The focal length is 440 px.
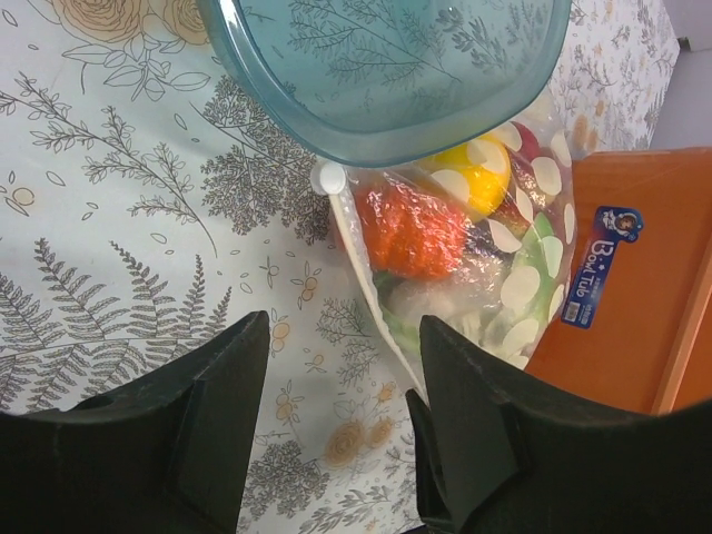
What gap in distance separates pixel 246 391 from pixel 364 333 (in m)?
0.223

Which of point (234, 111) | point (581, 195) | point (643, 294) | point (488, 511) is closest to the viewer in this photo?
point (488, 511)

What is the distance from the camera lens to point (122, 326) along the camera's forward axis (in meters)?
0.220

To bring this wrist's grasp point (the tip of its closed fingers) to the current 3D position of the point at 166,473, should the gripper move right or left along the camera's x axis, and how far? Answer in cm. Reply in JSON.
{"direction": "left", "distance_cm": 2.7}

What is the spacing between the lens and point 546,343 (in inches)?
16.79

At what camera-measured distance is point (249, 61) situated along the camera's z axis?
0.505ft

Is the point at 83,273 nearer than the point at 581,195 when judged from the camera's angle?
Yes

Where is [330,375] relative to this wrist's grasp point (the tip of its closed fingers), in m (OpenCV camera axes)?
(-0.011, 0.059, 0.175)

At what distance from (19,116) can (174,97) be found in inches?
2.54

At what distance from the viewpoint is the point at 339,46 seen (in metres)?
0.266

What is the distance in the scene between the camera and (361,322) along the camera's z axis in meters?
0.333

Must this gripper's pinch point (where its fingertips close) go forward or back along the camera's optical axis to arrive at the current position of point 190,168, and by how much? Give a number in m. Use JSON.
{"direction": "forward", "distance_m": 0.075}

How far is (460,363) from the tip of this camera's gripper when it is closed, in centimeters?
5.7

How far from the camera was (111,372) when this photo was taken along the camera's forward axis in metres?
0.221

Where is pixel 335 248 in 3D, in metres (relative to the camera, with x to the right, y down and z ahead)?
(-0.008, -0.015, 0.301)

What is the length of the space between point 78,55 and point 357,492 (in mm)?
365

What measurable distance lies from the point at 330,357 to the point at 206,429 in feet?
0.778

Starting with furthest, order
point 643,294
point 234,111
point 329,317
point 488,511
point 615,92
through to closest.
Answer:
point 615,92 > point 643,294 > point 329,317 > point 234,111 > point 488,511

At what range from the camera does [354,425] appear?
355 mm

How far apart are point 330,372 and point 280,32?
224mm

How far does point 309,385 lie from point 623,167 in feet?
1.198

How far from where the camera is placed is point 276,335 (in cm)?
28.4

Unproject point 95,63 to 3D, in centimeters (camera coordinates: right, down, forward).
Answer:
(-11.0, -9.0, 18.8)

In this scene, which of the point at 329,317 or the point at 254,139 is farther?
the point at 329,317

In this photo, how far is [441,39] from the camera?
322 mm

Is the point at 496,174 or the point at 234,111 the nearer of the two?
the point at 234,111

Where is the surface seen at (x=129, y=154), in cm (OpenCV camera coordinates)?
(-10.3, -5.5, 20.4)
